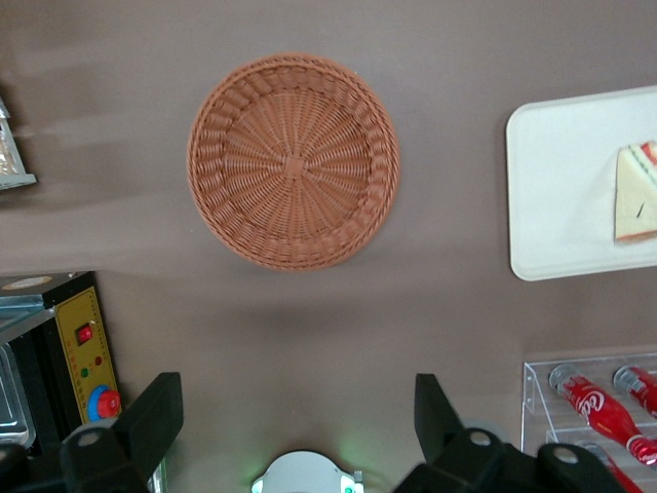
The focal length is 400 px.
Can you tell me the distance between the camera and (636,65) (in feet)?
1.837

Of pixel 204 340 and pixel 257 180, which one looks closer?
pixel 257 180

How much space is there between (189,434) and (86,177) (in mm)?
473

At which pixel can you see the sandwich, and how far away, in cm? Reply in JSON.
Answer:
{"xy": [636, 195], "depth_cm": 56.7}

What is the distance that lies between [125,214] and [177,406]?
1.827 ft

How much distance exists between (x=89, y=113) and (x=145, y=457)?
61.9cm

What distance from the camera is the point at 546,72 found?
564 millimetres

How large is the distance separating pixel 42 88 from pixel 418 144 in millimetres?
559

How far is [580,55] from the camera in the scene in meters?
0.559

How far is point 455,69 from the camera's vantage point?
56.5 cm

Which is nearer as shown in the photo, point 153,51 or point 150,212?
point 153,51

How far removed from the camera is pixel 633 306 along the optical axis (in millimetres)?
643

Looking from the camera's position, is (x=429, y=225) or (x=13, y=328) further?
(x=429, y=225)

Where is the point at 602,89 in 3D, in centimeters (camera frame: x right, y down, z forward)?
(38.9, -23.3, 56.8)

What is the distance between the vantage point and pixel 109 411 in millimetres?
625

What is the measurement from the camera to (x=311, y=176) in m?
0.590

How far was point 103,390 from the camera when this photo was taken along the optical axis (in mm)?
631

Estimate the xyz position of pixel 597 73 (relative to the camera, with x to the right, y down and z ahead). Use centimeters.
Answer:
(37.9, -25.4, 56.3)
